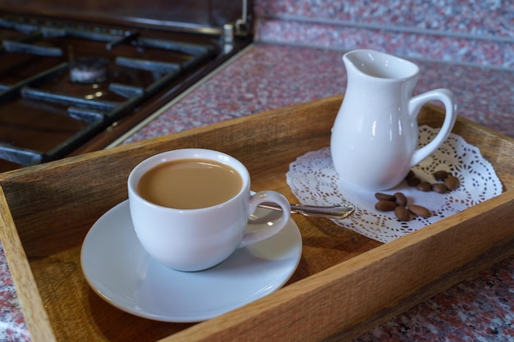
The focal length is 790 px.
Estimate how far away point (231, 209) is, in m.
0.492
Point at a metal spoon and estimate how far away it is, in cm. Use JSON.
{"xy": [316, 210], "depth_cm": 57.5}
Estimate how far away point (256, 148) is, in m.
0.637
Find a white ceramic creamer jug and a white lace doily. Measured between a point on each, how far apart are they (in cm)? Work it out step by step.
White ceramic creamer jug: pixel (383, 120), depth ~ 59.6 cm
White lace doily: pixel (385, 225), depth ~ 58.0 cm
Gap in the image plane ~ 7.9 cm
Depth gap = 59.6 - 58.0 = 1.6 cm
Distance = sqrt(gap in the image plane**2 + depth gap**2) = sqrt(7.9**2 + 1.6**2) = 8.1 cm
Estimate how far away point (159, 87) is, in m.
0.794
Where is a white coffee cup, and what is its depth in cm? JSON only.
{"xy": [199, 224], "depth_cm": 48.4}
